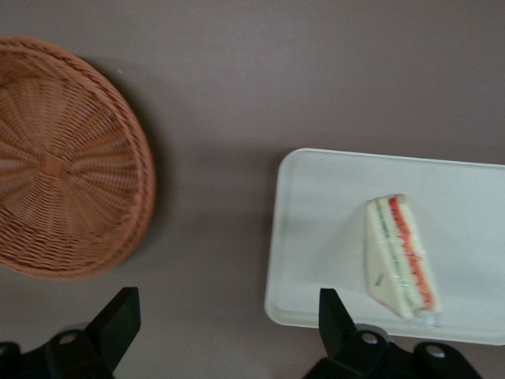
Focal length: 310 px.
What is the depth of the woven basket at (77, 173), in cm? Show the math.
Real size: about 26.7 cm
Edges: (77, 58), (77, 278)
Size in the image = 278 - 58 = 220 px
Distance from the camera = focal length * real size / size in the image = 310 * 26.7 / 220 = 37.6 cm
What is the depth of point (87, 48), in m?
0.367
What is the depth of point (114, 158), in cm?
39.1
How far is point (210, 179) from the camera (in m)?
0.407
